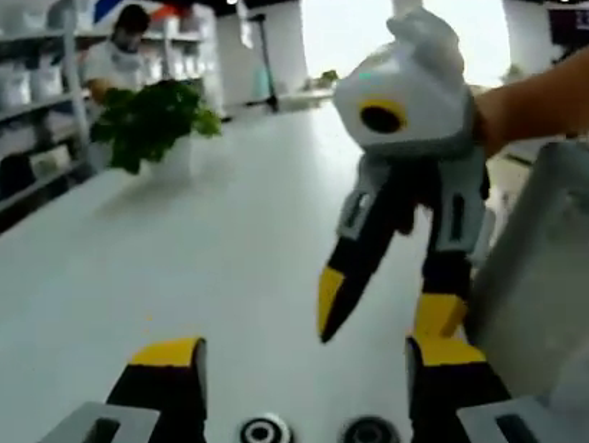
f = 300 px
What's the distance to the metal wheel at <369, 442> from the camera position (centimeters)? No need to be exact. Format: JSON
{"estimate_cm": 16}
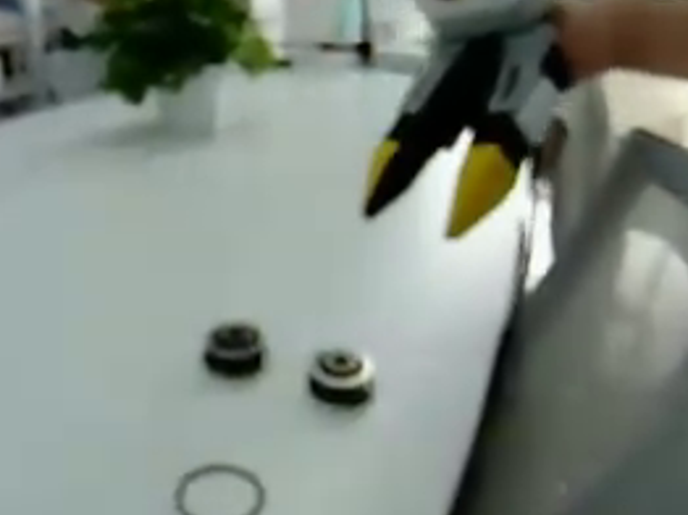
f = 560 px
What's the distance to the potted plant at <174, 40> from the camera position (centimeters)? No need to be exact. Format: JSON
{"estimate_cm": 88}
